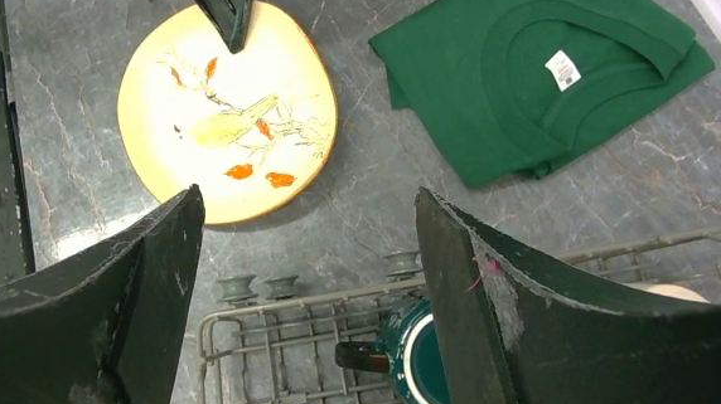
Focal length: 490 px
In the picture, would the dish rack at (271, 379) be moved right or left to get to the mug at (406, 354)?

right

Which side is the mug on compared to the speckled cream plate at (240, 125) in the image, right or left?

right

Image question: is the speckled cream plate at (240, 125) up or down from the dish rack at (271, 379)?

up

In screen terms, is the speckled cream plate at (240, 125) up or down from the mug?

up

